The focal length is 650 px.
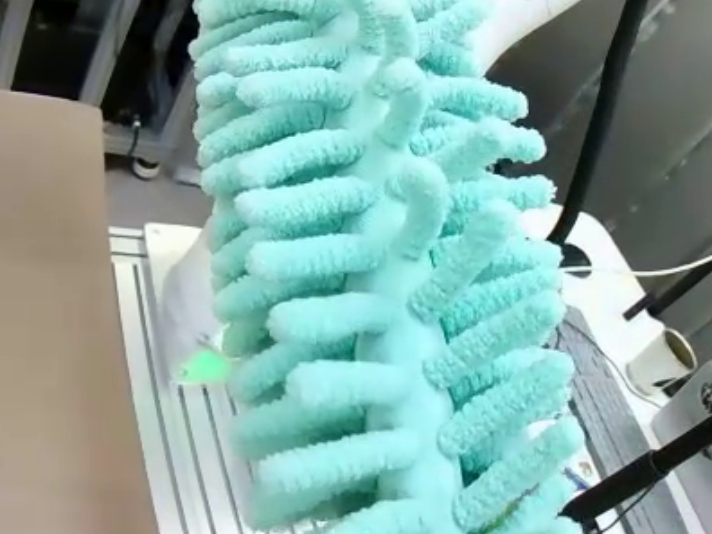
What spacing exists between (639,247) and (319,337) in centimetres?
253.3

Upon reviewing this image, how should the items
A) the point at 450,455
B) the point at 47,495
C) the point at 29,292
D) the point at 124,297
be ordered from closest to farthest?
the point at 450,455 < the point at 47,495 < the point at 29,292 < the point at 124,297

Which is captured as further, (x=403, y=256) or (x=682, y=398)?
(x=682, y=398)

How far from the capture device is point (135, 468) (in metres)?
0.472

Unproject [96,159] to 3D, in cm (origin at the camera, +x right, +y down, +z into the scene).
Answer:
(-28.1, -12.1, 66.5)

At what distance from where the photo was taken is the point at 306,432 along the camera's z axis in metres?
0.107

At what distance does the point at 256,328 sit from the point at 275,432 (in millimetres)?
20

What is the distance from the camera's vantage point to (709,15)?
2.096 metres

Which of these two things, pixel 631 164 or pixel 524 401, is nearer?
pixel 524 401

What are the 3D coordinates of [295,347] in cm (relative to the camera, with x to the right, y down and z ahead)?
(-1.0, 1.3, 10.8)

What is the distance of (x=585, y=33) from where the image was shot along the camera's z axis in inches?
101.07

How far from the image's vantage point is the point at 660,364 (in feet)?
3.193

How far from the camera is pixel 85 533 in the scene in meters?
0.416

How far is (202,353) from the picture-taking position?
29.06 inches

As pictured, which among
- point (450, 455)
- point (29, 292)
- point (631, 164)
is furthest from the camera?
point (631, 164)

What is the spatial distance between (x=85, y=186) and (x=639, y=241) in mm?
2228

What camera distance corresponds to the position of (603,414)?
2.888ft

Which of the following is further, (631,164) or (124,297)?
(631,164)

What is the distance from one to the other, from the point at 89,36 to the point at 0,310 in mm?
1767

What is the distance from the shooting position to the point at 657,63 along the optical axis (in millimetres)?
2298

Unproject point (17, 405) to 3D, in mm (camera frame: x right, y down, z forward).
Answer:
(-265, 100, 451)

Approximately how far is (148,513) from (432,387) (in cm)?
41.8

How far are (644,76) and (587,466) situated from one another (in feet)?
6.692
